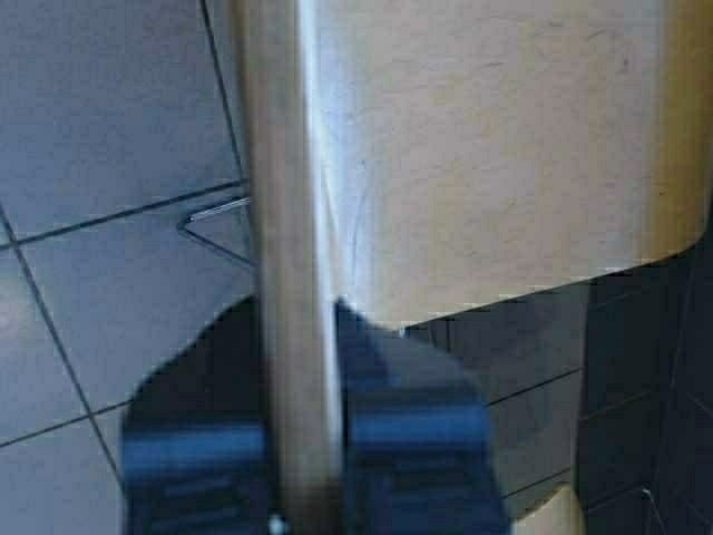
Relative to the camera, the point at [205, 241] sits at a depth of 94 cm.
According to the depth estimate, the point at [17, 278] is 88 cm from the camera.
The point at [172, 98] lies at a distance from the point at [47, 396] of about 43 cm.
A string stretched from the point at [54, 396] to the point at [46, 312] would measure 13 cm.
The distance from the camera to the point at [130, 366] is 100 cm.
